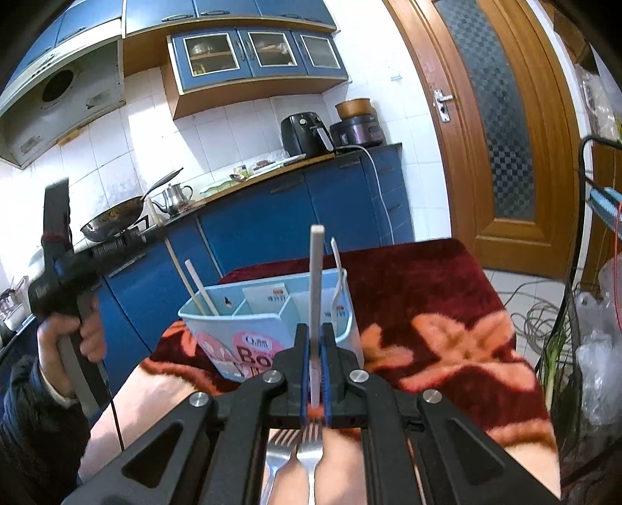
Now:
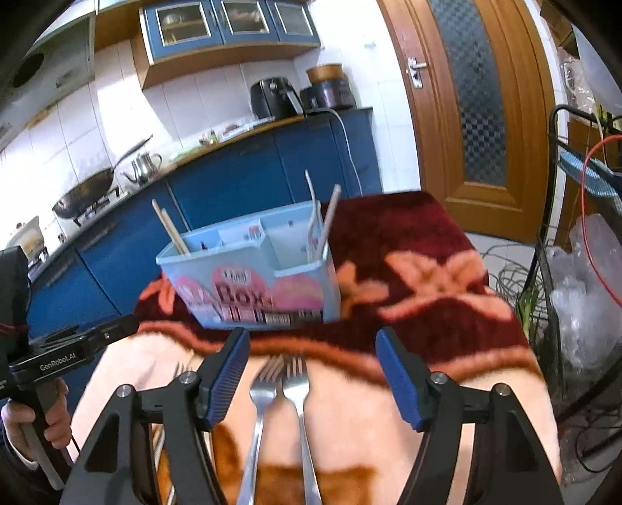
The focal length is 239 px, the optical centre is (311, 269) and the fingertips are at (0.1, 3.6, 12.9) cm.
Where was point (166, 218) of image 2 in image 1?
[190, 268]
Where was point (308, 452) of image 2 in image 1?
out of view
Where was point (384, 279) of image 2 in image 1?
[409, 345]
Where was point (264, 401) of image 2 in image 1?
[277, 463]
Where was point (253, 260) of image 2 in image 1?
[274, 330]
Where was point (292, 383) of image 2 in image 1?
[306, 448]
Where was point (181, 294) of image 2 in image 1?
[202, 347]
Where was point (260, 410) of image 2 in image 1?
[272, 470]
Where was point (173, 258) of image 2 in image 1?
[195, 316]
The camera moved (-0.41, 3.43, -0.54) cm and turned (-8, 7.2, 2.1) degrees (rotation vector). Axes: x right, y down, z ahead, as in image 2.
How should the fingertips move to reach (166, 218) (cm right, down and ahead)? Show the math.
In image 1: (190, 268)
Lens distortion: too large to triangulate
Depth by eye ≈ 25.5 cm
Right of the camera ≈ -18.2 cm
Down from the camera ≈ -6.5 cm
From the fingertips = (right, down, depth) - fingertips = (-18.2, -6.5, 25.5) - (0.1, 3.6, 12.9) = (-18.3, -10.1, 12.6) cm
Between the fingers? no
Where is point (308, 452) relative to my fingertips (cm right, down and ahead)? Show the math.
In image 1: out of view, so can't triangulate
Depth by eye ≈ 13.7 cm
Right of the camera ≈ -0.2 cm
Down from the camera ≈ 13.4 cm
From the fingertips = (right, down, depth) - fingertips = (-0.2, 13.4, 13.7) - (0.1, 3.6, 12.9) = (-0.3, 9.8, 0.8) cm
Between the fingers? no
